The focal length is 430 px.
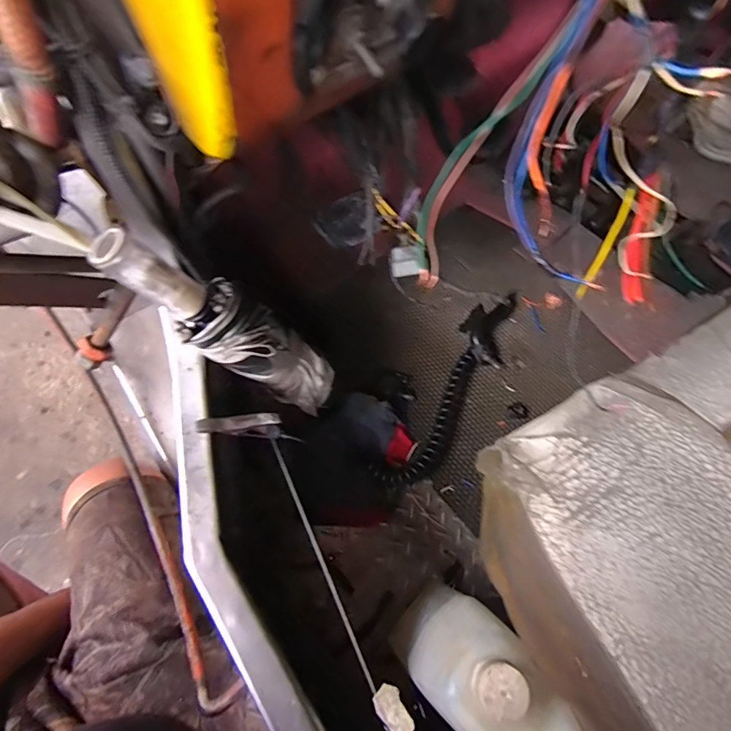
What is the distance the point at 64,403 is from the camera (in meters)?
1.119

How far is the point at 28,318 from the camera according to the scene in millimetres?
1181

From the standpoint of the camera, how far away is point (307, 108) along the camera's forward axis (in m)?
0.257

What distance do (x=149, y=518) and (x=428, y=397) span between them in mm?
388

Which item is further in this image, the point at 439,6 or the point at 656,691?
the point at 439,6

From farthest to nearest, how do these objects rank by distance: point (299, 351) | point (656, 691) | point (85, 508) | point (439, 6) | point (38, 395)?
point (38, 395)
point (85, 508)
point (299, 351)
point (439, 6)
point (656, 691)

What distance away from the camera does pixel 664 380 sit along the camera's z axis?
28.0 cm

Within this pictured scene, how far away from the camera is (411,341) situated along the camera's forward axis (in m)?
0.649

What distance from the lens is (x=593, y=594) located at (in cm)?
22.2

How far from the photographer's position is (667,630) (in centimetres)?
20.8

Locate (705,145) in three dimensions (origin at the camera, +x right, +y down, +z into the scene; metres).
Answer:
(0.660, -0.428, 0.841)

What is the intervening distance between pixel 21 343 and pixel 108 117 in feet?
3.866

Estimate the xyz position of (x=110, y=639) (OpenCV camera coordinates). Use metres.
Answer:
(-0.258, 0.276, 0.437)

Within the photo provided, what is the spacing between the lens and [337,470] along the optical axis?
600mm

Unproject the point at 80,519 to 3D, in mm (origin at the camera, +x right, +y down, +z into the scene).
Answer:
(-337, 182, 512)

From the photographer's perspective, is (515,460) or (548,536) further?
(515,460)

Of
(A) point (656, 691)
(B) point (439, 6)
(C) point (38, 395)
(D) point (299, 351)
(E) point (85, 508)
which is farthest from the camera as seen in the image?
(C) point (38, 395)

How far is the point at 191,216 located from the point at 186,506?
0.249 metres

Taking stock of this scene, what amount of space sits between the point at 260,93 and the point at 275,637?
527 mm

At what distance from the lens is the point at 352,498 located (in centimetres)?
59.0

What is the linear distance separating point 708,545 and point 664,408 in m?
0.078

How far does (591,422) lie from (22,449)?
128.5 cm

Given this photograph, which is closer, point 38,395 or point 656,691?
point 656,691
